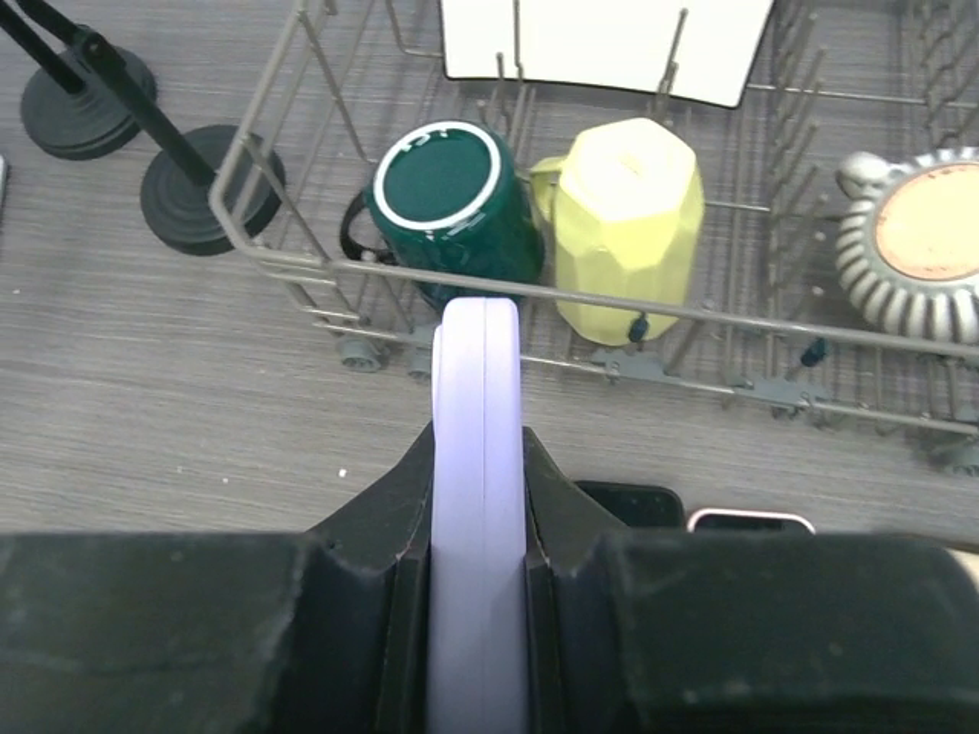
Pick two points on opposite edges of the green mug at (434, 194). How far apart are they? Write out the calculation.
Real span ≈ 8.7 cm
Edges: (367, 185), (529, 207)
Apparent span = √((529 - 367)² + (207 - 185)²) = 163 px
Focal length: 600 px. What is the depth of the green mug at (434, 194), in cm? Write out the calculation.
Distance = focal length × real span / apparent span = 600 × 8.7 / 163 = 32.0 cm
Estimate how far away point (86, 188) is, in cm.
48.4
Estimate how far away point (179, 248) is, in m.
0.453
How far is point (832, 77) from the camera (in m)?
0.458
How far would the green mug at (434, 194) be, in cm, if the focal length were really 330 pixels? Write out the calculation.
Distance = focal length × real span / apparent span = 330 × 8.7 / 163 = 17.6 cm
